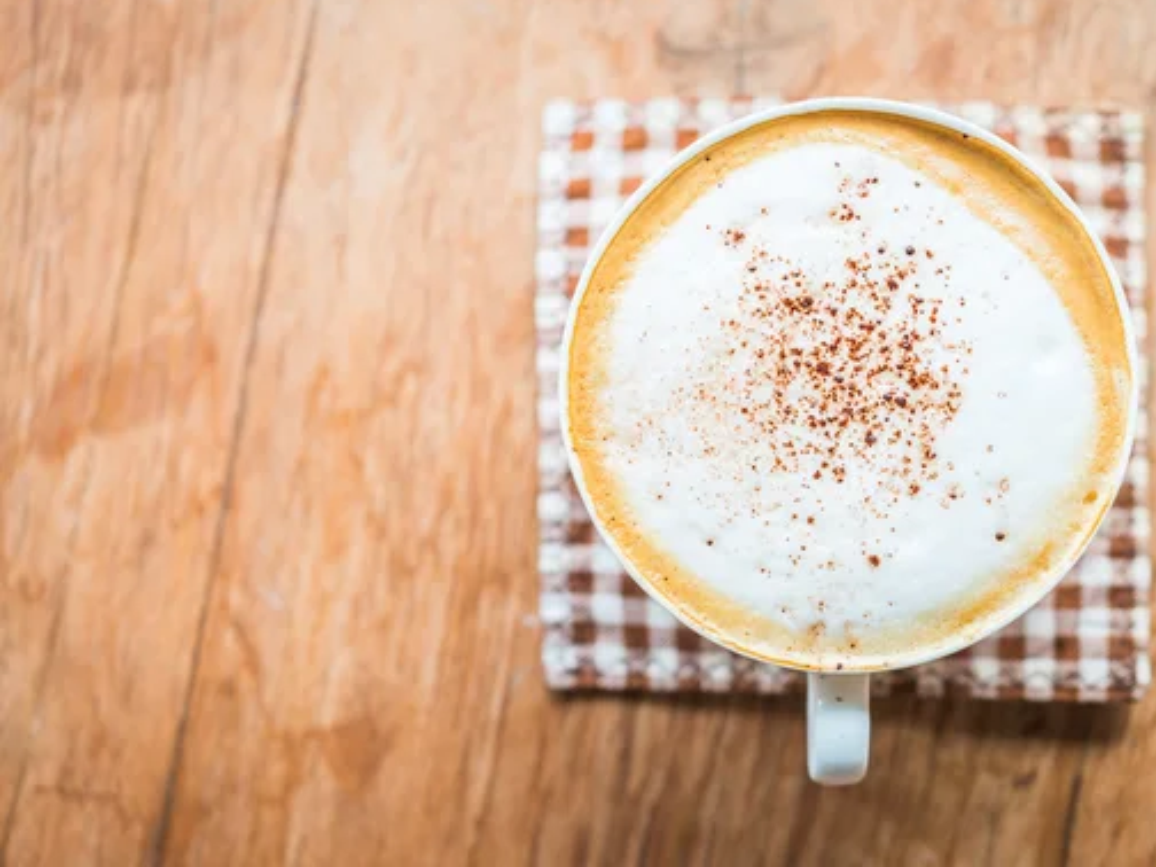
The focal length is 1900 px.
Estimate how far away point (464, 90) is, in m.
0.375
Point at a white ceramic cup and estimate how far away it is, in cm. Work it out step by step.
Location: (842, 689)
Endpoints: (836, 97), (856, 778)
Size in pixels = √((856 − 836)² + (778 − 97)²) = 681 px
Real size ≈ 11.2 cm
Distance from the camera = focal length × real size ÷ size in pixels = 1900 × 11.2 ÷ 681 = 31.2 cm
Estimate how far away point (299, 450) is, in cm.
37.7
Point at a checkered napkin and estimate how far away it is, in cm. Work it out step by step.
Location: (682, 659)
Endpoints: (535, 297), (1150, 581)
Size in pixels = √((1150 − 535)² + (581 − 297)²) = 677 px
Real size ≈ 13.0 cm
Distance from the camera = focal length × real size ÷ size in pixels = 1900 × 13.0 ÷ 677 = 36.5 cm
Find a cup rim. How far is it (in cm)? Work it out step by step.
Location: (1024, 592)
Endpoints: (758, 115), (950, 652)
Size in pixels = √((950 − 758)² + (652 − 115)²) = 570 px
Real size ≈ 9.3 cm
Distance from the camera = focal length × real size ÷ size in pixels = 1900 × 9.3 ÷ 570 = 31.0 cm
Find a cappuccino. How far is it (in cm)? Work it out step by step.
Location: (847, 386)
Endpoints: (586, 491), (1108, 285)
Size in pixels = √((1108 − 586)² + (491 − 285)²) = 561 px
Real size ≈ 9.2 cm
Distance from the camera = focal length × real size ÷ size in pixels = 1900 × 9.2 ÷ 561 = 31.2 cm
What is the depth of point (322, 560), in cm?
37.7
